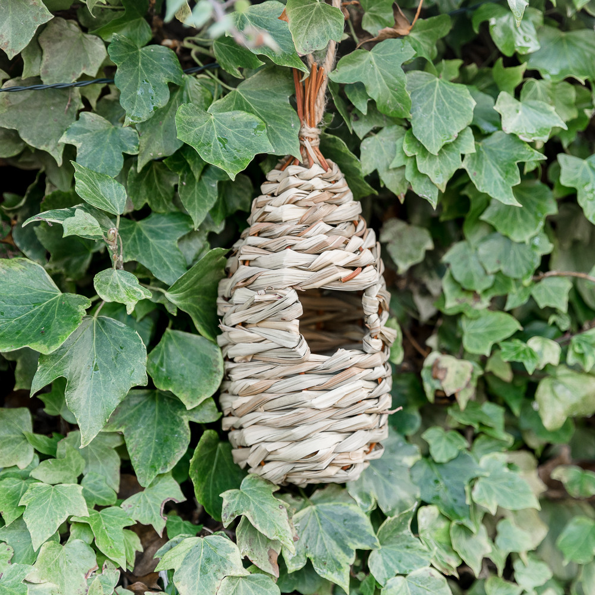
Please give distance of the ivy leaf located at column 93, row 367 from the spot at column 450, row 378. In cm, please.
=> about 27.5 centimetres
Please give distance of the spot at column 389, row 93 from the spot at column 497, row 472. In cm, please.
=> about 29.9 centimetres
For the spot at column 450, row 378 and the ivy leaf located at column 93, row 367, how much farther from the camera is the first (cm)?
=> about 13.1 centimetres
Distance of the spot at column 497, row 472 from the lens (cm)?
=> about 53.1 centimetres
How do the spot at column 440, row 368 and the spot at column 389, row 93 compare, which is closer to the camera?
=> the spot at column 389, row 93
